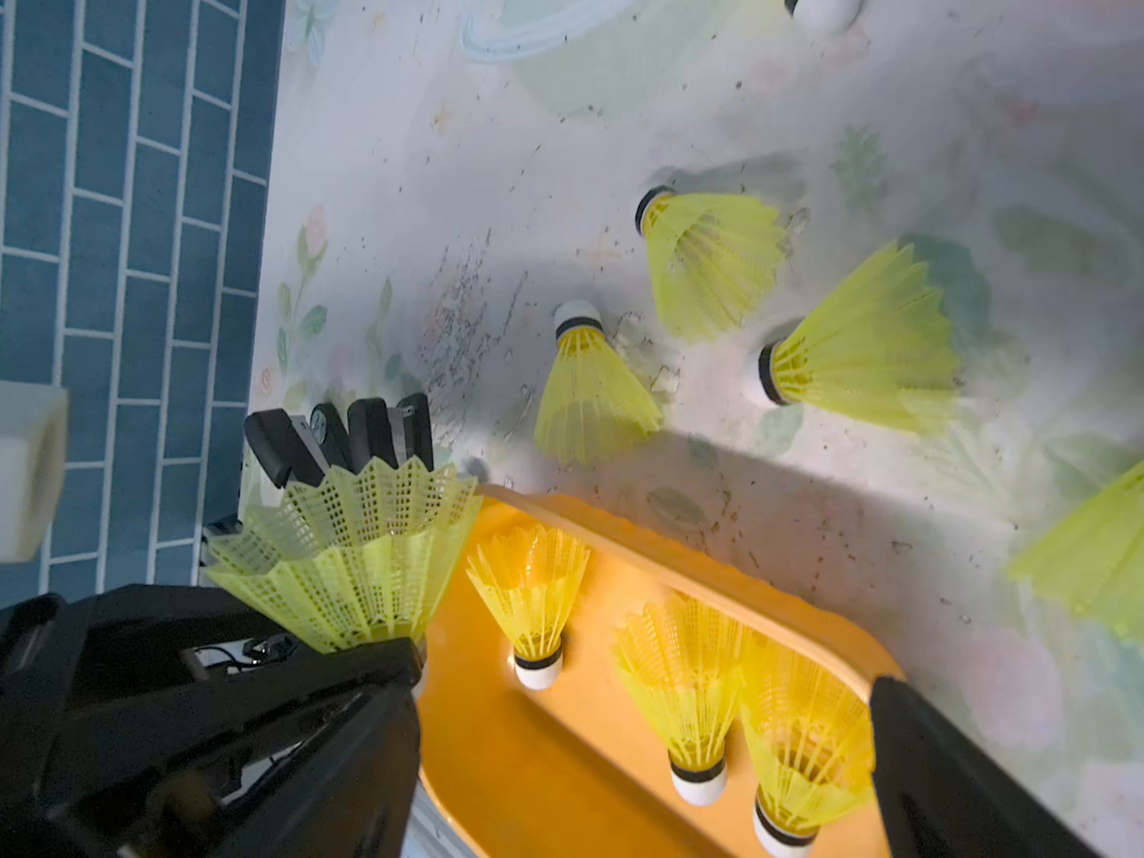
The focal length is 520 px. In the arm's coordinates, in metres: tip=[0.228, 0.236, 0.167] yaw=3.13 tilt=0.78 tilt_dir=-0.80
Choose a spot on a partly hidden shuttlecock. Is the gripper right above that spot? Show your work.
Partly hidden shuttlecock: at (676, 652)
Going straight down, the gripper lands at: (840, 552)
Offset right in the picture: about -0.061 m
Offset up in the picture: about -0.042 m
Picture right, in the arm's axes = (cos(yaw), sin(yaw)) = (cos(3.13), sin(3.13)) = (-1.000, 0.012)
Picture up, in the arm's axes = (-sin(yaw), cos(yaw)) = (-0.012, -1.000)
Move = offset right * picture right + offset up * picture up = -0.061 * (-1.000, 0.012) + (-0.042) * (-0.012, -1.000) = (0.062, 0.041) m
Goal = tip + move = (0.228, 0.236) + (0.062, 0.041) = (0.290, 0.277) m
Length of the move = sqrt(0.062^2 + 0.041^2) = 0.074 m
Lined up (within 0.02 m)? 0.074 >= 0.02, so no
